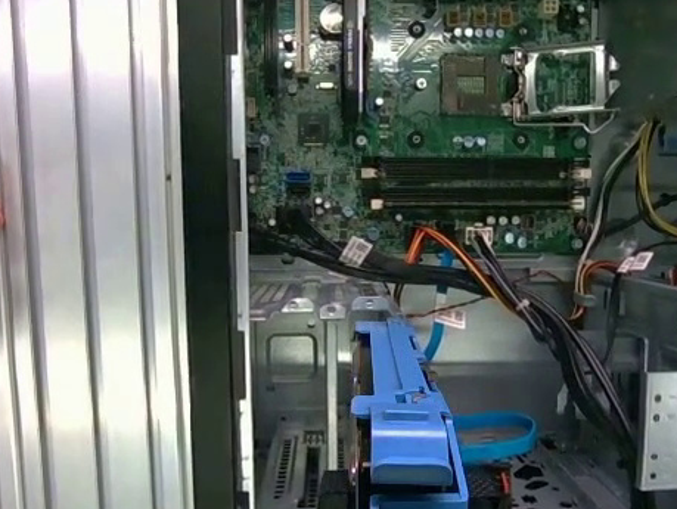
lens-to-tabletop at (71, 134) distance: 42.5 centimetres
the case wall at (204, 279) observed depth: 25.7 centimetres
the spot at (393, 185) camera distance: 40.3 centimetres
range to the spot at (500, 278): 36.6 centimetres
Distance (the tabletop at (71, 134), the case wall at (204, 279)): 23.3 centimetres
